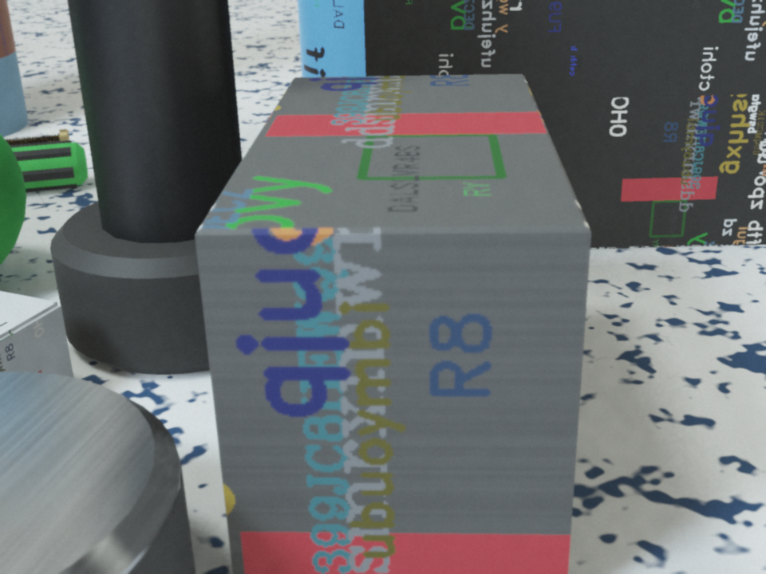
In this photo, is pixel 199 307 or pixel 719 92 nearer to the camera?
pixel 199 307

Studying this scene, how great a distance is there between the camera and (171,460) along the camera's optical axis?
0.561 ft

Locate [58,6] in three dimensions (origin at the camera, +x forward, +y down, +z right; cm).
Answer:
(98.5, -28.9, -33.4)

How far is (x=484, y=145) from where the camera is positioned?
7.67 inches

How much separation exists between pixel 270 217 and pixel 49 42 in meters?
0.700

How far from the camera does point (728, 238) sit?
0.342m

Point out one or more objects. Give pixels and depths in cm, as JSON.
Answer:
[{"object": "box", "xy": [397, 332], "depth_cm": 15.9}]

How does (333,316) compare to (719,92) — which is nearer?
(333,316)

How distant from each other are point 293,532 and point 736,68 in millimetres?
227

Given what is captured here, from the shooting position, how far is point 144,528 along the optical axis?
6.05 inches

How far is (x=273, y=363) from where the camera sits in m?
0.163

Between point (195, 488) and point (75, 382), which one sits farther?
point (195, 488)

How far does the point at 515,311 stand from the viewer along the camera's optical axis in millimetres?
157

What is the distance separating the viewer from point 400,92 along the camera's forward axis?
24.1 centimetres

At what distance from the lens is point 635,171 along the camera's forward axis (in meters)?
0.331

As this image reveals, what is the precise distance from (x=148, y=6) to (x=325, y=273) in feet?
0.383

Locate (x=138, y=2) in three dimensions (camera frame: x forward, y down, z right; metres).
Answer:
(0.237, -0.070, -0.061)

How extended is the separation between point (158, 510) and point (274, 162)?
70 millimetres
